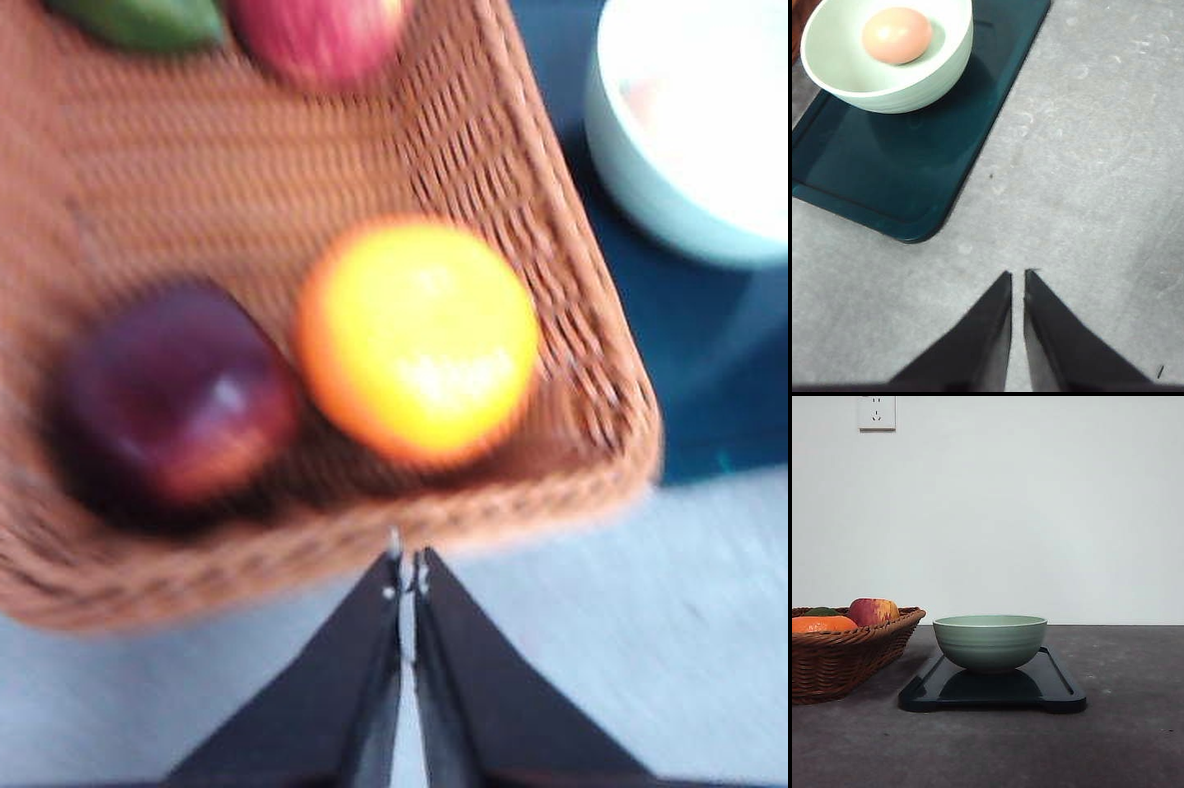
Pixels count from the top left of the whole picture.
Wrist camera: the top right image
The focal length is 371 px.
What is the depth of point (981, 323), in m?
0.089
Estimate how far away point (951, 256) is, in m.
0.268
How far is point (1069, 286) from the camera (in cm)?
24.9
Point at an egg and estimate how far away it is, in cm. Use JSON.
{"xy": [896, 35], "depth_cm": 30.0}
